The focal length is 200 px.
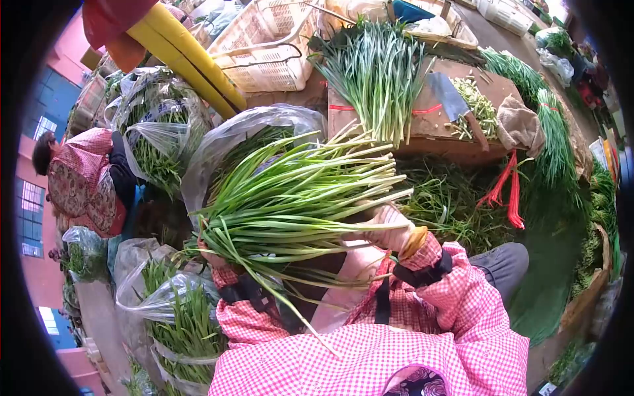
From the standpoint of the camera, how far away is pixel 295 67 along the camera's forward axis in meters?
0.740

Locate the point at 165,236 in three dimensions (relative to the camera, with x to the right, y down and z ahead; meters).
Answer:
(-0.832, 0.200, 0.820)

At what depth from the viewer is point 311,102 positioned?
87.7 centimetres

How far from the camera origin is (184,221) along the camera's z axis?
91.8 cm

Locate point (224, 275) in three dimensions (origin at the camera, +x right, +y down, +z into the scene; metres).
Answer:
(-0.175, 0.136, 0.310)

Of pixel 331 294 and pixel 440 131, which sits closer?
pixel 331 294

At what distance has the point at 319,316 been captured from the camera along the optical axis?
32.1cm

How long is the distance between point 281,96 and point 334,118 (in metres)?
0.567

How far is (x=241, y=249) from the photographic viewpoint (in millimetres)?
303

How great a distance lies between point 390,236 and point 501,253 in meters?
0.356

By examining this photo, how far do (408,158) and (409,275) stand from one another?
39.3 cm

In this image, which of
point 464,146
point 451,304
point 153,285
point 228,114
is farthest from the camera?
point 228,114

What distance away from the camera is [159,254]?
1.467 feet

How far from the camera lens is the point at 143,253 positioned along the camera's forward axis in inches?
17.65

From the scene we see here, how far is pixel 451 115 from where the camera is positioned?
45.5 centimetres

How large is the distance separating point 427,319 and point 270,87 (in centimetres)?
108.5

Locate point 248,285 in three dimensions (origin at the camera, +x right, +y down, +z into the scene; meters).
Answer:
(-0.126, 0.147, 0.302)

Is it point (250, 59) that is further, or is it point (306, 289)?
point (250, 59)

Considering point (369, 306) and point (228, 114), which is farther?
point (228, 114)

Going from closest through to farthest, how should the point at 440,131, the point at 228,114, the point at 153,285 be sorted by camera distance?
the point at 153,285 < the point at 440,131 < the point at 228,114

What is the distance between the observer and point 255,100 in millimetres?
955

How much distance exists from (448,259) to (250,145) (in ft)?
2.305

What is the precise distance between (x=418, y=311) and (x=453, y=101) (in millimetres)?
558
